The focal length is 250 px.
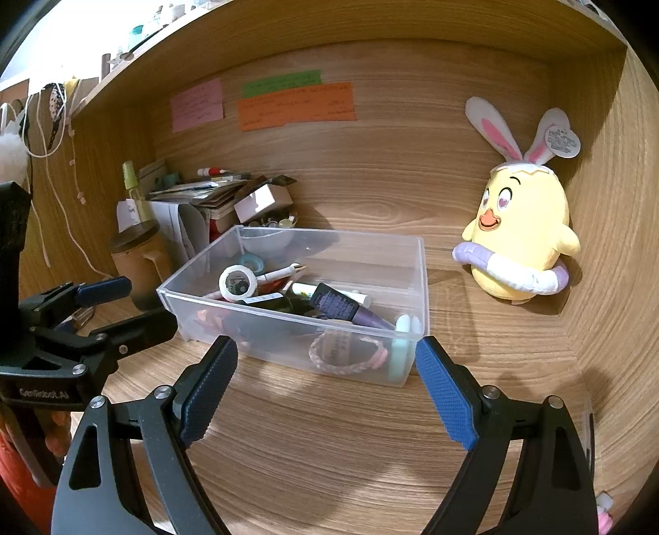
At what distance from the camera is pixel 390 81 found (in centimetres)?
28.5

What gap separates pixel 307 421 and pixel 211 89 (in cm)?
54.0

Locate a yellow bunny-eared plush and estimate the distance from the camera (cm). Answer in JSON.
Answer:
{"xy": [519, 247], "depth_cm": 21.5}

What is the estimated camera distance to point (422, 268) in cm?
23.2

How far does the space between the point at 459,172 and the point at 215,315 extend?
379 mm

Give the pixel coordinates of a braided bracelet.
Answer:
(348,350)

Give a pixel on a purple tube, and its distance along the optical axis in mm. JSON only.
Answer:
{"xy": [350, 310], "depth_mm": 238}

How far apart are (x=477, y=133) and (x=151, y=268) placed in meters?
0.508

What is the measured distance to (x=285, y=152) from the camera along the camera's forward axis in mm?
395

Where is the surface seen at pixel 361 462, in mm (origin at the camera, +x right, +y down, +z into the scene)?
(27, 141, 150)

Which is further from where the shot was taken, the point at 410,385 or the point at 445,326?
the point at 445,326

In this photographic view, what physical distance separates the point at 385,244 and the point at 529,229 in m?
0.174

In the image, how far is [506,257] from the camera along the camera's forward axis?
0.223 m

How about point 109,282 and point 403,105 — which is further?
point 403,105

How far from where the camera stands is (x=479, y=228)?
27.6 centimetres

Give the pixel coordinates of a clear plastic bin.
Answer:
[421,288]

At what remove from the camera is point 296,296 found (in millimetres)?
312

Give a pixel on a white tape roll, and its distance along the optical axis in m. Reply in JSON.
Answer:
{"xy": [237, 283], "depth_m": 0.281}

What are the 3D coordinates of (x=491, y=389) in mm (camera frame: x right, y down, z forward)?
(60, 42, 70)

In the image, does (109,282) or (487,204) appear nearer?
(109,282)

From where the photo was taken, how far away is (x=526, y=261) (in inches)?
8.24

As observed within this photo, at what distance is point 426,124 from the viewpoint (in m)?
0.307

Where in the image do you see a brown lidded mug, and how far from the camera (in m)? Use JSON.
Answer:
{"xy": [137, 259], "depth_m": 0.275}
